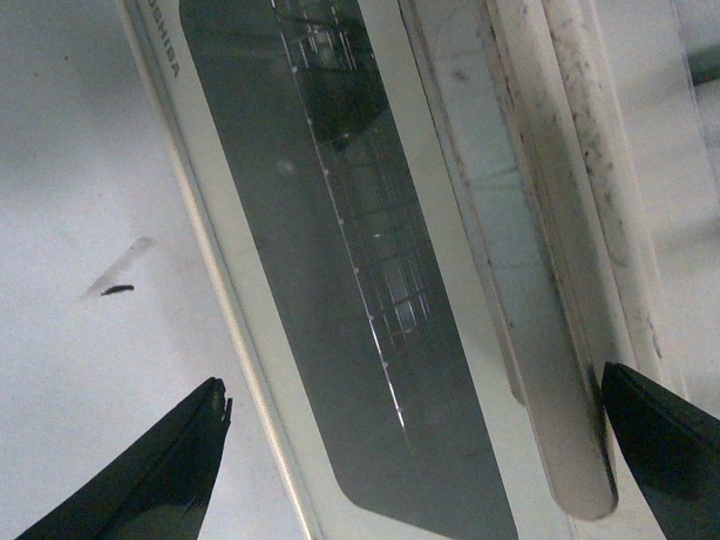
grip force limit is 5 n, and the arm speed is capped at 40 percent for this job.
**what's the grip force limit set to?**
5 n

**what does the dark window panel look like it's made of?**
it looks like tinted glass or clear plastic.

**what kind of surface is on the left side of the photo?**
a plain pale grey surface with a small dark mark and a smudge on it.

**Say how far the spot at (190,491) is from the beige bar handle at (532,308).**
About 72 millimeters

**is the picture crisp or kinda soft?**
it's a bit soft and grainy, with fairly dim lighting.

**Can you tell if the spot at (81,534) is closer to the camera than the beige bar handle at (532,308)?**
Yes

